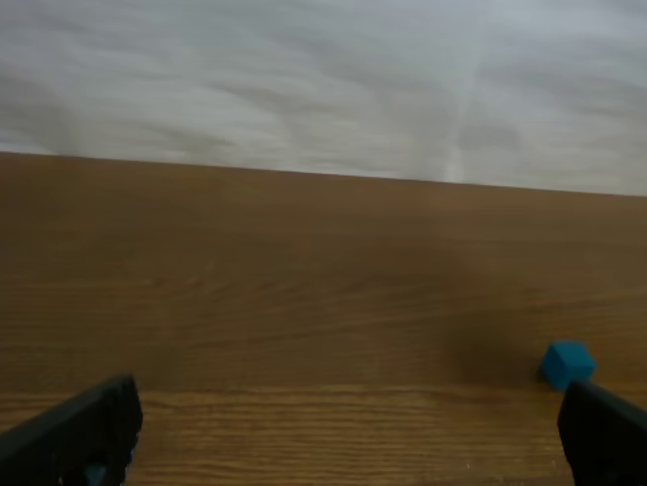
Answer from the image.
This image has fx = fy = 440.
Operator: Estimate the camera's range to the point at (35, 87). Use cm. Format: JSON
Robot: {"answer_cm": 54.7}
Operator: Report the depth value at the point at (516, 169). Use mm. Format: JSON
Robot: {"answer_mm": 663}
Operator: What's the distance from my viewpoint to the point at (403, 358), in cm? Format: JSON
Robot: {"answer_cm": 34.8}
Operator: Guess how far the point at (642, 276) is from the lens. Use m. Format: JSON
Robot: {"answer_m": 0.492}
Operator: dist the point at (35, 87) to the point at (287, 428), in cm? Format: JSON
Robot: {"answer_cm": 52.2}
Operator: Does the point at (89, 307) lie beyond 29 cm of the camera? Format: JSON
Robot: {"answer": true}
